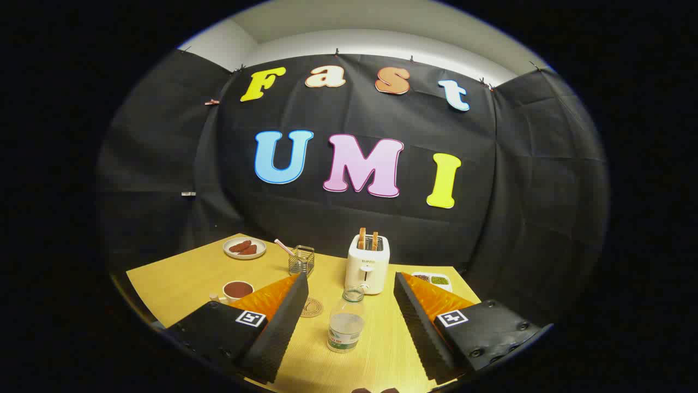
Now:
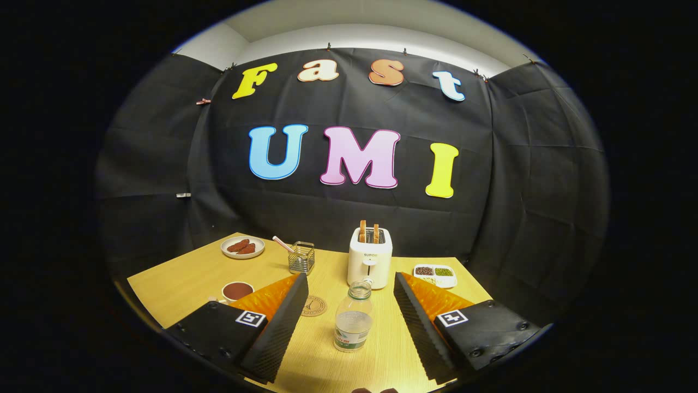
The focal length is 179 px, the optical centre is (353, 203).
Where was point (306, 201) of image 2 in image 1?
[309, 206]
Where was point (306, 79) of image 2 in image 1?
[313, 85]
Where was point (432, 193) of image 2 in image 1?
[433, 203]
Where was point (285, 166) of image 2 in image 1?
[289, 171]
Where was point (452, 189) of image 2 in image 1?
[453, 200]
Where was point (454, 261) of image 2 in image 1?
[451, 270]
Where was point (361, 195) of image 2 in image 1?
[363, 202]
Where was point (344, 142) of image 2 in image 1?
[348, 149]
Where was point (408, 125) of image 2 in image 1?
[412, 134]
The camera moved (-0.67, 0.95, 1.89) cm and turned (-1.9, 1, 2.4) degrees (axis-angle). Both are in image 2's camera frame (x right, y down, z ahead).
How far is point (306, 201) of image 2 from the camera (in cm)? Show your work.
In image 1: (309, 206)
Lens distortion: small
With the camera's turn undone = (309, 206) rotated by (1.9, -1, -2.4) degrees = (306, 202)
Shift in y = 202 − 201 = 1 px, too small to triangulate
Depth by eye ≈ 81.2 cm
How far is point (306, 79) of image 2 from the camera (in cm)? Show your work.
In image 1: (313, 85)
Lens distortion: too large to triangulate
Depth by eye ≈ 74.2 cm
